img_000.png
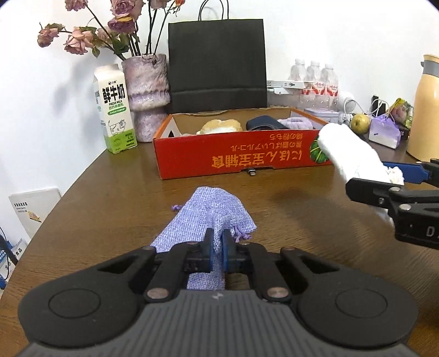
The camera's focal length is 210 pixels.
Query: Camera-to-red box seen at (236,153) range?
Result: 31.9 cm
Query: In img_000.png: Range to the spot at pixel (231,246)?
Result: 10.8 cm
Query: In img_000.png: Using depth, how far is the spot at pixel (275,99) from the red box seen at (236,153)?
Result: 31.6 cm
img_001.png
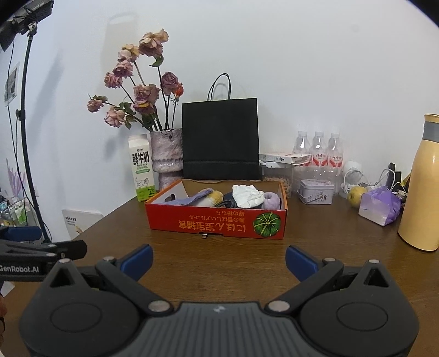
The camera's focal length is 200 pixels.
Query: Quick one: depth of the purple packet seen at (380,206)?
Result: 42.7 cm
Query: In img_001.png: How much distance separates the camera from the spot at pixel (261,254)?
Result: 38.3 cm
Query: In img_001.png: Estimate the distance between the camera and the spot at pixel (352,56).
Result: 50.8 cm
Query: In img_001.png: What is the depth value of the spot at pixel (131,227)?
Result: 51.3 cm
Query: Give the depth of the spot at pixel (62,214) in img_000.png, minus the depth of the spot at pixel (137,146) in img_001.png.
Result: -38.6 cm
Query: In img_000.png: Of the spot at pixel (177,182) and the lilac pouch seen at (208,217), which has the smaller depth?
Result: the lilac pouch seen at (208,217)
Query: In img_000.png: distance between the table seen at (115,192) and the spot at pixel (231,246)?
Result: 26.9 cm
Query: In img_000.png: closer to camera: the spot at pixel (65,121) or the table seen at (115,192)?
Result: the table seen at (115,192)
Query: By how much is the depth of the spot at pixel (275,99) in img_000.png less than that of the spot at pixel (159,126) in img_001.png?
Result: 11.7 cm
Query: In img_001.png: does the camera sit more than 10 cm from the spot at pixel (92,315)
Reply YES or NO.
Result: NO
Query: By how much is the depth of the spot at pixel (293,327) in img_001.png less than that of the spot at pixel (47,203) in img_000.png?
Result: 64.9 cm
